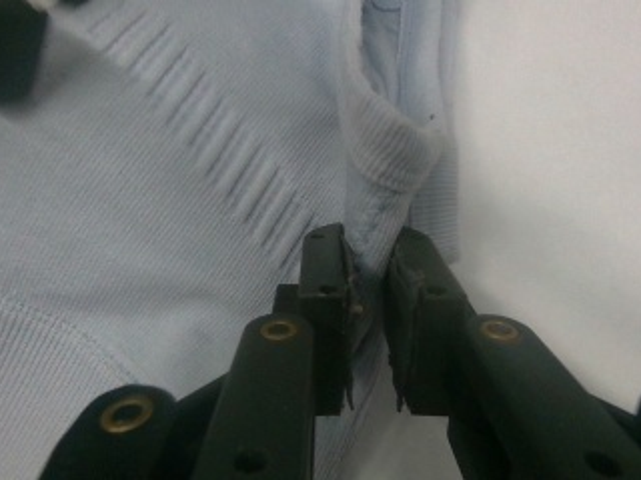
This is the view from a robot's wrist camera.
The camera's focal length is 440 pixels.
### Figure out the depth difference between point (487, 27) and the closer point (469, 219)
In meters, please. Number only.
0.027

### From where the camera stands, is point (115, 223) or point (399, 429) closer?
point (399, 429)

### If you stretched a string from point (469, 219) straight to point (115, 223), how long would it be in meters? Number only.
0.114

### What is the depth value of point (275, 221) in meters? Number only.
0.139

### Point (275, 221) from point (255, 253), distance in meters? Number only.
0.012

